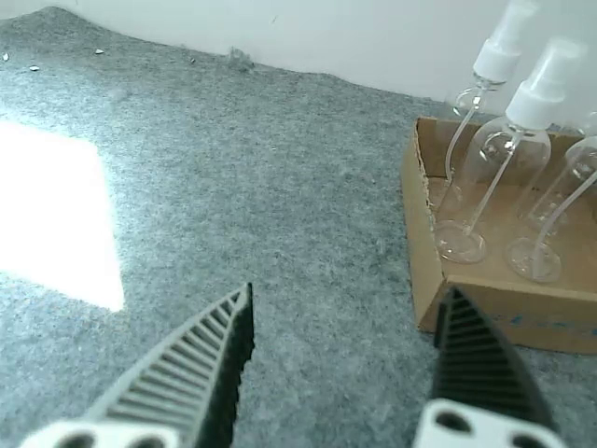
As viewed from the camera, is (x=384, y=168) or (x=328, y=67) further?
(x=328, y=67)

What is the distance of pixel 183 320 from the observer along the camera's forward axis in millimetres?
244

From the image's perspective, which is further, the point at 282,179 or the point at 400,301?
the point at 282,179

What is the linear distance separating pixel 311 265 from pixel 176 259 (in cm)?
8.8

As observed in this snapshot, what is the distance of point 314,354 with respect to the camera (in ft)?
0.78

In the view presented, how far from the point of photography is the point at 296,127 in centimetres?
39.3

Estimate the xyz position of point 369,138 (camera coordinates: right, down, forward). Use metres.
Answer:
(0.067, -0.081, 0.390)

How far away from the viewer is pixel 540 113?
21.4 cm

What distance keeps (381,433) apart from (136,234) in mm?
196

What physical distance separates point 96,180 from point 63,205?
32mm

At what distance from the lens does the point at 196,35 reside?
479 mm

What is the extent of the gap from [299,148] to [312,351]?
19.2 centimetres

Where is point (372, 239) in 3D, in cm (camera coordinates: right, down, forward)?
(5.4, 1.0, 30.2)

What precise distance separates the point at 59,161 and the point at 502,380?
348mm

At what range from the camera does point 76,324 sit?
23.8cm

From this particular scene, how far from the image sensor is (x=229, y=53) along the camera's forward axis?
1.572 feet

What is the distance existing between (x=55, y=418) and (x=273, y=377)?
0.11 meters

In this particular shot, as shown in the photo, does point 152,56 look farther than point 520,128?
Yes

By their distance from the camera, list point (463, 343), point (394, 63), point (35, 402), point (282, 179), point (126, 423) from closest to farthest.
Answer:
point (126, 423), point (463, 343), point (35, 402), point (282, 179), point (394, 63)

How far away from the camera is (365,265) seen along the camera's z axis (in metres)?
0.28

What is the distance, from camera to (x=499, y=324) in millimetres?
233

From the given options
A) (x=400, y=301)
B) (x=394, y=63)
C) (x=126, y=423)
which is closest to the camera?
(x=126, y=423)

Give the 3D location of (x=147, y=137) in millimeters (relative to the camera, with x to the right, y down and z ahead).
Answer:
(-129, -76, 365)
